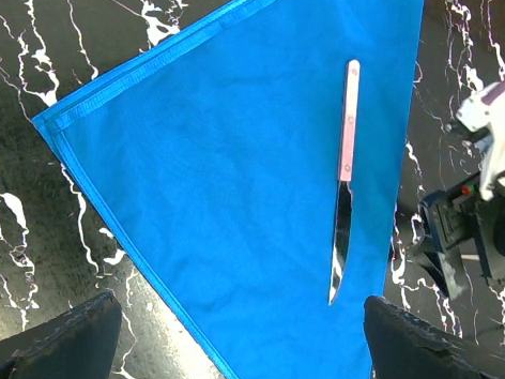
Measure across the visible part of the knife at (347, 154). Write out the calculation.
True size ≈ 22.6 cm
Edges: (337, 293), (354, 60)
Size in pixels = √((354 - 337)² + (293 - 60)²) = 234 px
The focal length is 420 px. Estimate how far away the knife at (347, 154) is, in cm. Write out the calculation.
Depth = focal length × true size / size in pixels = 420 × 22.6 / 234 = 40.6 cm
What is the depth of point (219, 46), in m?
0.347
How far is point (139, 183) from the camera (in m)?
0.326
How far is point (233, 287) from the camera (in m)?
0.366
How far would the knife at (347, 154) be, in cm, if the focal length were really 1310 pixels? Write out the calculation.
Depth = focal length × true size / size in pixels = 1310 × 22.6 / 234 = 126.5 cm
